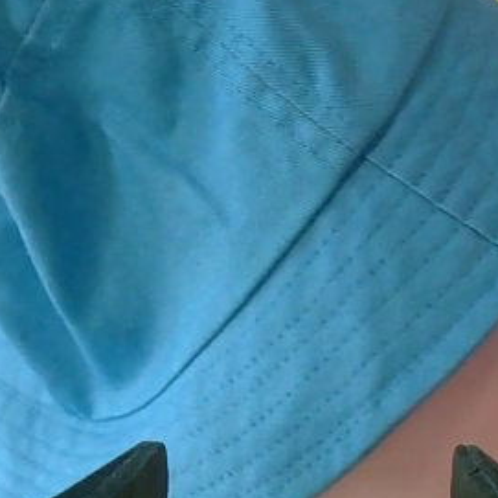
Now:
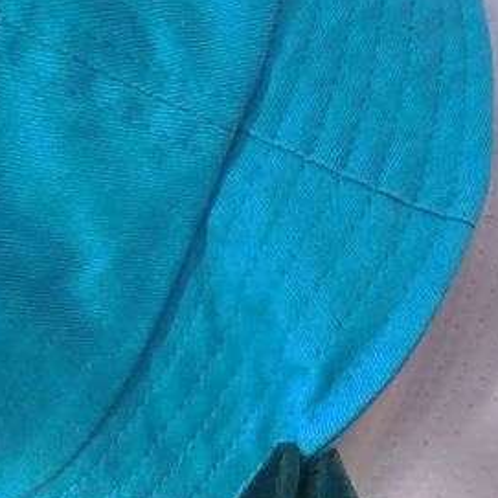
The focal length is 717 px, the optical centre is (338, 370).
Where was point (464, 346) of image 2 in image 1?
out of view
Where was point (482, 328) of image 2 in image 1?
out of view
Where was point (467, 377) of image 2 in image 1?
out of view
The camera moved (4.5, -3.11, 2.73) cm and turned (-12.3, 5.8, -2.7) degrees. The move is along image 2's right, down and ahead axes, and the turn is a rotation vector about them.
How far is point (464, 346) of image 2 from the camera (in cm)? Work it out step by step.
In image 1: out of view, so can't triangulate
Depth ≈ 17.3 cm
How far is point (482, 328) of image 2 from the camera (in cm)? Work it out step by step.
In image 1: out of view, so can't triangulate
Depth ≈ 17.3 cm
